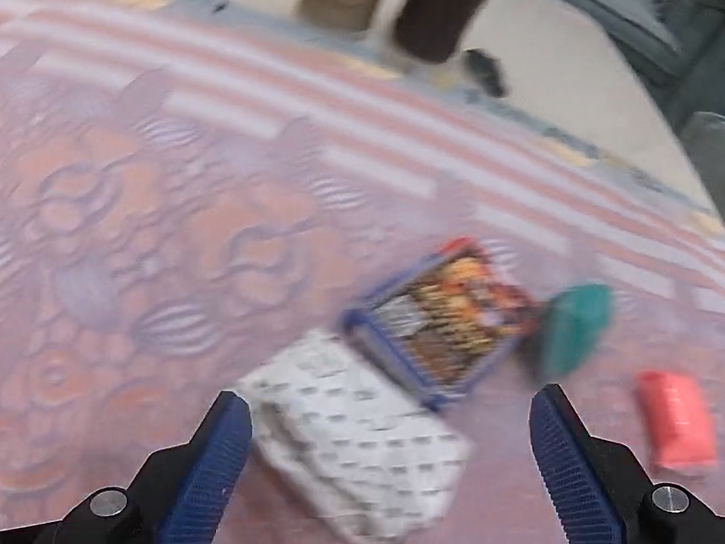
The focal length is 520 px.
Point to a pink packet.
(675, 418)

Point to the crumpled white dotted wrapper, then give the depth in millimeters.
(358, 441), 190mm

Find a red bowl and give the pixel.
I can't answer that: there isn't a red bowl in the photo.

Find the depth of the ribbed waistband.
I don't see any ribbed waistband in this image.

